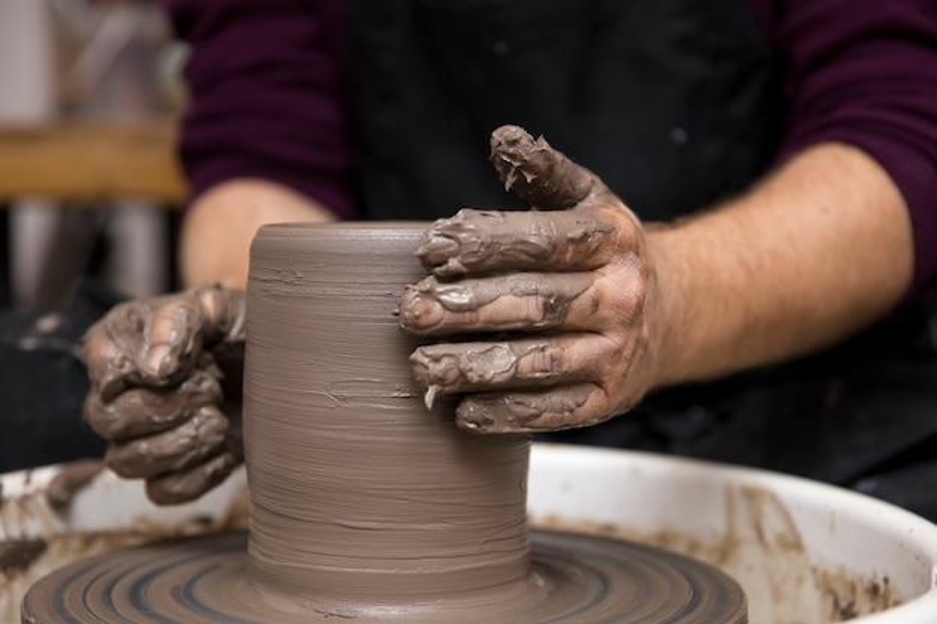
Tell me how far into the scene the wet clay cylinder at (364,439) sits, measured from the camera. (in cm) It's about 82.7 cm away.
Wider than 30 cm? I mean the wet clay cylinder at (364,439). (yes/no) no
Measure longest side of the wet clay cylinder at (364,439). (in cm) I'd say 17.0 cm.
